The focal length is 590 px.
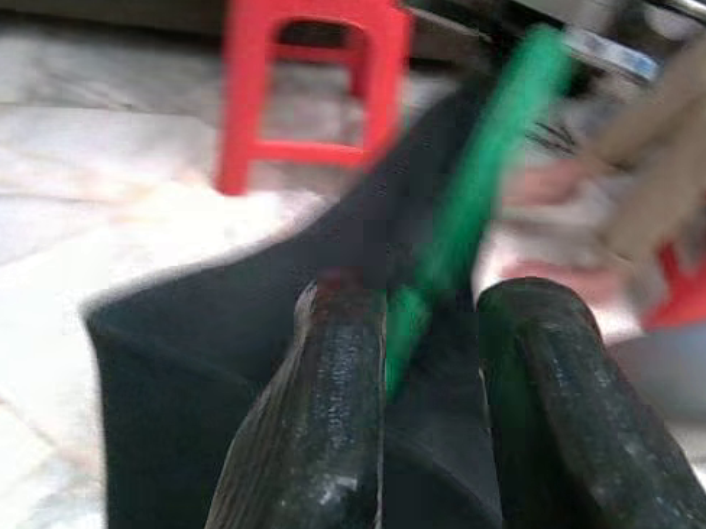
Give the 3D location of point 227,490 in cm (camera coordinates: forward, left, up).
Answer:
(6.1, 1.3, -2.4)

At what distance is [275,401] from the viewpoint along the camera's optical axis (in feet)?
0.219

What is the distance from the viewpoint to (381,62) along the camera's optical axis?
96.8 cm

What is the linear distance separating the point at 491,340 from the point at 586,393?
0.93 inches

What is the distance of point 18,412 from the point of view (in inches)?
31.68

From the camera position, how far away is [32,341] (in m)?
0.863

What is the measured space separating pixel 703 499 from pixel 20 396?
918 mm

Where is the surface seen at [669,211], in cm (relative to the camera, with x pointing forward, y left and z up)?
(89.4, -50.6, 8.5)

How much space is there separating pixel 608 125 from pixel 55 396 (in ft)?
3.072

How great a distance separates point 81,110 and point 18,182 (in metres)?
0.201

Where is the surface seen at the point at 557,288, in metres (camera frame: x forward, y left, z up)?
(0.086, -0.031, -0.004)

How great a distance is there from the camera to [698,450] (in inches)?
11.86

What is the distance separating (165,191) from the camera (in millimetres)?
1061

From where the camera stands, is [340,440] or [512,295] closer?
[340,440]

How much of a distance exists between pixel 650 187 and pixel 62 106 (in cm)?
105.3

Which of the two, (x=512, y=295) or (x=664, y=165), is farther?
(x=664, y=165)

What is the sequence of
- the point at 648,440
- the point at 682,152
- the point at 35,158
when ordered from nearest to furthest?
the point at 648,440 → the point at 682,152 → the point at 35,158

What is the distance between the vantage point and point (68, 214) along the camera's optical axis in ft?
3.231

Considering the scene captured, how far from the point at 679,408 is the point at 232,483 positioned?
0.297 m

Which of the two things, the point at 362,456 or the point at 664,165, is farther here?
the point at 664,165

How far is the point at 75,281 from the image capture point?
3.040ft

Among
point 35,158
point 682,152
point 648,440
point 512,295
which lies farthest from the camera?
point 35,158

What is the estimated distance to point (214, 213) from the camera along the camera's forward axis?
3.480 feet
